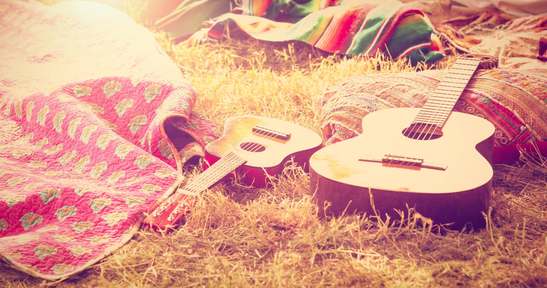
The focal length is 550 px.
estimated depth of the guitar neck at column 192, row 190 (centimeters):
118.5
estimated depth of the guitar bridge at column 403, row 161 (centimeters):
109.9
estimated depth of the smaller guitar at column 241, row 158 (centimeters):
127.1
estimated depth of the guitar string at column 214, row 173 (centimeters):
123.4
estimated depth of the acoustic guitar at column 414, row 159 (centimeters):
110.2
width of the smaller guitar at column 241, row 158 in scene (centimeters):
16.7
